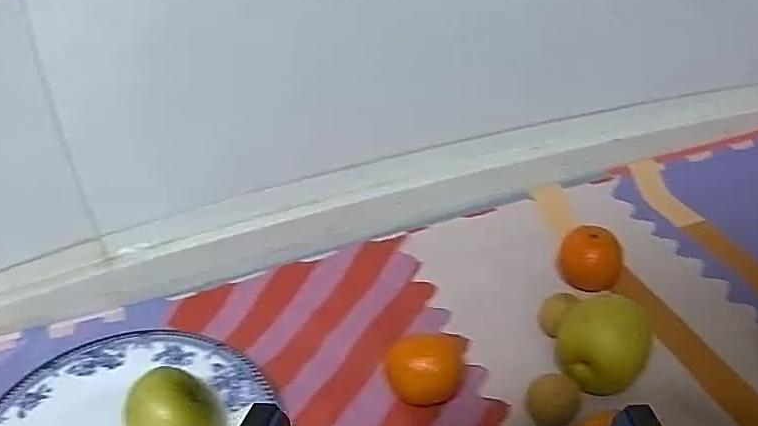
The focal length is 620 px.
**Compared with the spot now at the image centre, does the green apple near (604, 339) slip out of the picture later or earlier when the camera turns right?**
Later.

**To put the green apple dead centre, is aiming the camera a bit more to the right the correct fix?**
Yes.

